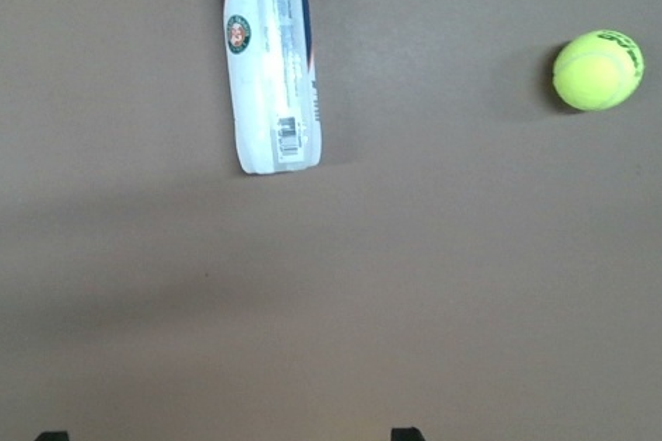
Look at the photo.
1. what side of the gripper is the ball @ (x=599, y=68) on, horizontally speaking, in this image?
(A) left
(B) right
B
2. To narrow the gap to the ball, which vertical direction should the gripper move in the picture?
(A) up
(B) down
A
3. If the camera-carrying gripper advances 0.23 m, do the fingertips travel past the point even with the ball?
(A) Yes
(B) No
B
